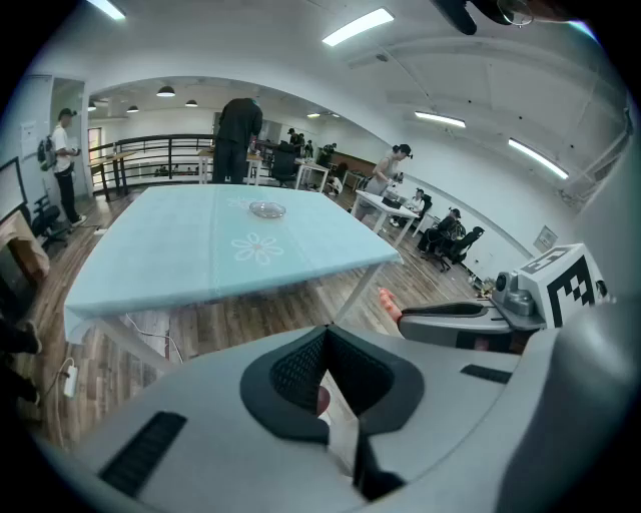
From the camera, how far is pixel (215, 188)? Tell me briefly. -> It's about 27.4 in away.
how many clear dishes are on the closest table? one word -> One
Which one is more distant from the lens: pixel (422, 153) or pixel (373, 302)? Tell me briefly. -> I'd go with pixel (422, 153).
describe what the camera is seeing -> A fisheye view over a gripper shows a table with a light blue cloth and a clear dish on it, in a wood-floored room where several people are standing or sitting.
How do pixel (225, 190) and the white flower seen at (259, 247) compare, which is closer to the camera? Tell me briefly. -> The white flower seen at (259, 247), I think.
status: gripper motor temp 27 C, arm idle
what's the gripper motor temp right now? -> 27 C
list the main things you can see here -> table, tablecloth, clear dish, people, office chairs, gripper, ceiling lights
